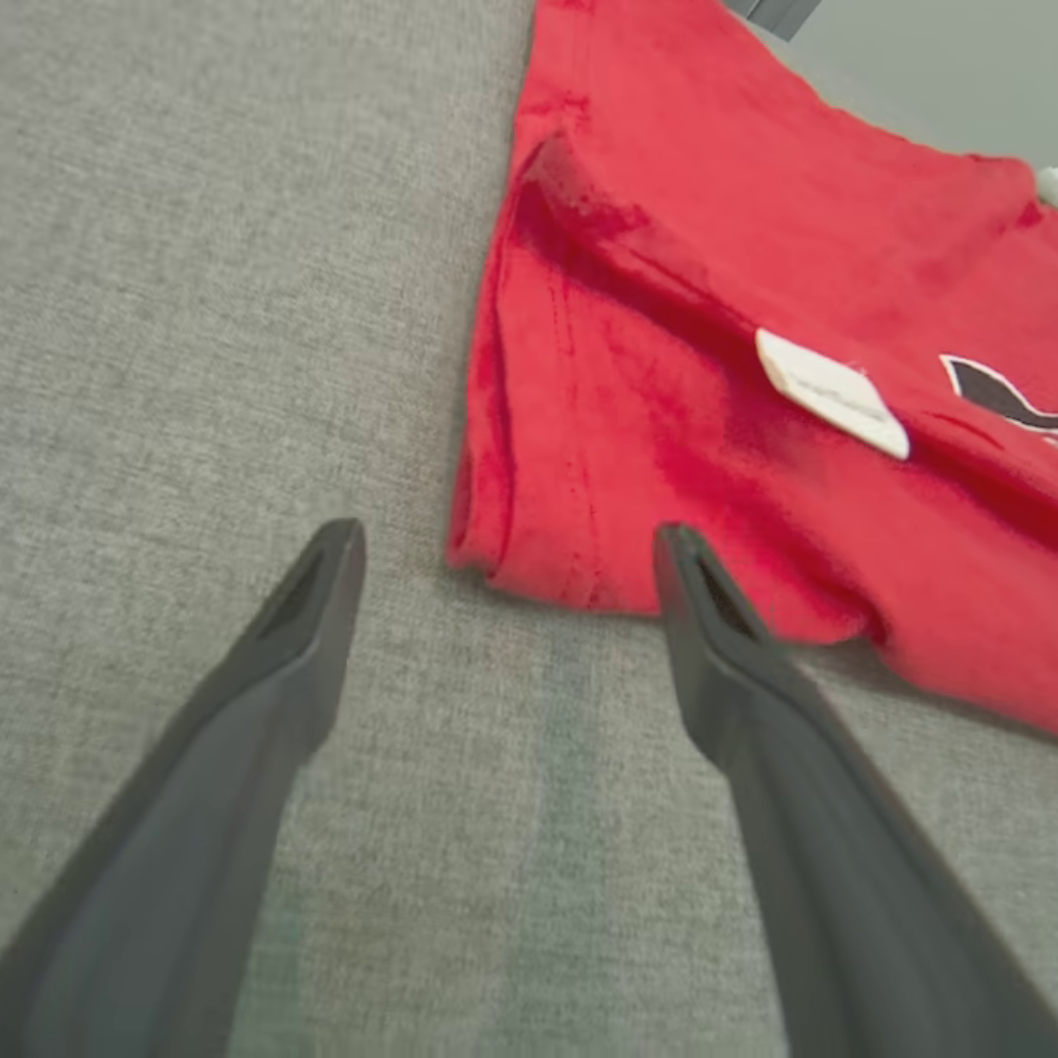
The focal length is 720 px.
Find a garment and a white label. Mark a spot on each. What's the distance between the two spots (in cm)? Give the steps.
Garment: at (1033, 494), depth ≈ 16.3 cm
White label: at (817, 379), depth ≈ 13.8 cm
Offset across the image ≈ 6.6 cm
Depth offset = 16.3 - 13.8 = 2.5 cm
Distance = √(offset across the image² + depth offset²) = √(6.6² + 2.5²) = 7.1 cm
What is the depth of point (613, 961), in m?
0.12
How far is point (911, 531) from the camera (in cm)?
15.1
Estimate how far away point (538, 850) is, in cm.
11.8
